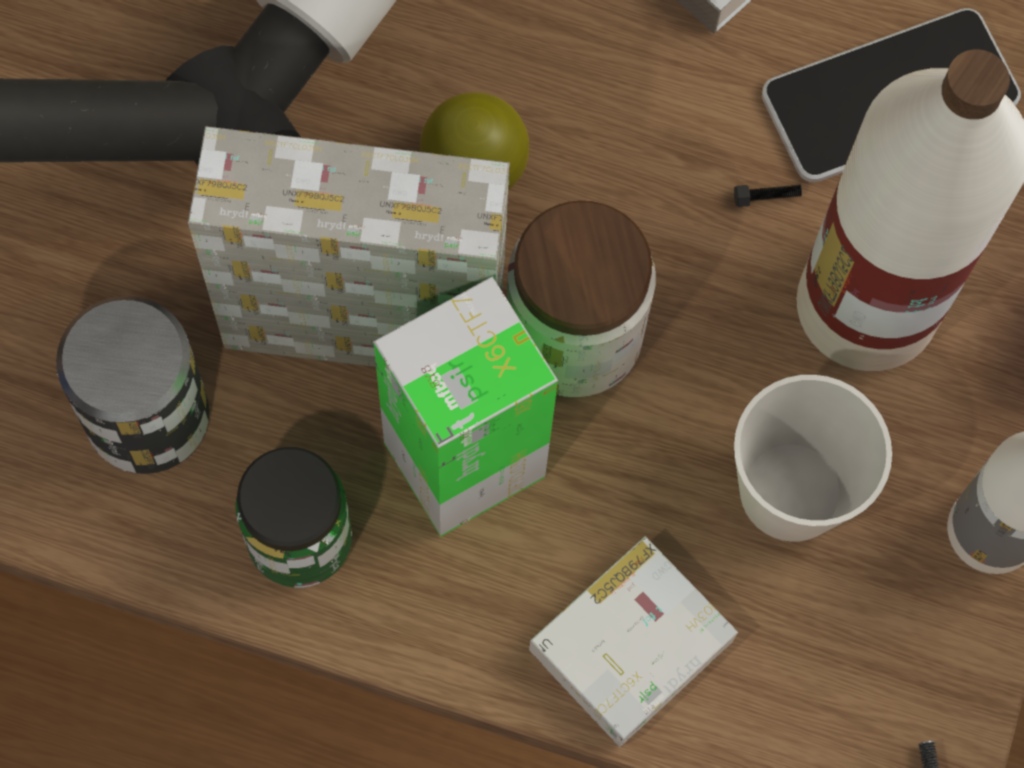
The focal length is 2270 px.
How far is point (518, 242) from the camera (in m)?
1.272
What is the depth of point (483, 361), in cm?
117.9
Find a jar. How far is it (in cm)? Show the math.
Pixel: (294, 517)
Edges: (242, 534), (345, 500)
Apparent span = sqrt((345 - 242)**2 + (534 - 500)**2) = 108 px
Real span ~ 6.2 cm
Depth = focal length * real span / apparent span = 2270 * 6.2 / 108 = 130.3 cm
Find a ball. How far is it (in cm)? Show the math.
Pixel: (478, 131)
Edges: (432, 112), (528, 154)
Apparent span = sqrt((528 - 432)**2 + (154 - 112)**2) = 105 px
Real span ~ 6.3 cm
Depth = focal length * real span / apparent span = 2270 * 6.3 / 105 = 136.2 cm
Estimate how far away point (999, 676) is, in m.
1.318
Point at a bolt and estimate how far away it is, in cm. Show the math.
Pixel: (764, 193)
Edges: (734, 196), (801, 195)
Apparent span = sqrt((801 - 734)**2 + (196 - 195)**2) = 67 px
Real span ~ 4.3 cm
Depth = focal length * real span / apparent span = 2270 * 4.3 / 67 = 145.7 cm
